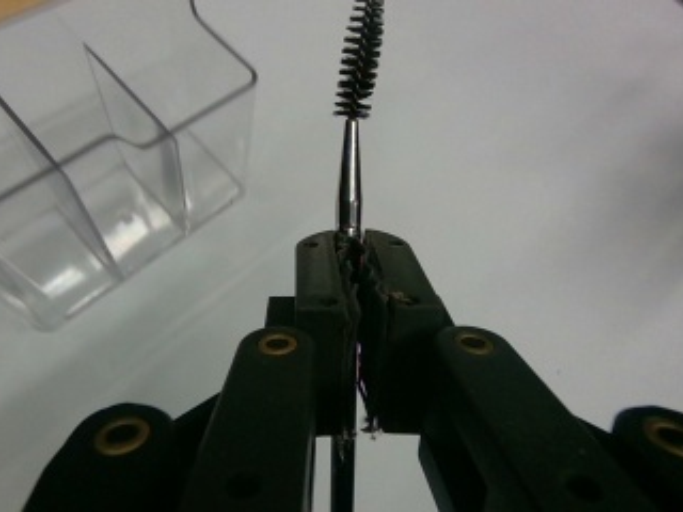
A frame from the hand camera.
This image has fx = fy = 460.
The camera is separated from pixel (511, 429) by 0.055 metres.
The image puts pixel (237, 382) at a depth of 0.062 metres.
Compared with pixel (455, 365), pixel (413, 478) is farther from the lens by 0.151 metres.
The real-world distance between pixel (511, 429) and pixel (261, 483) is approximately 0.029 metres.
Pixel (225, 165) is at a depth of 0.214 metres.
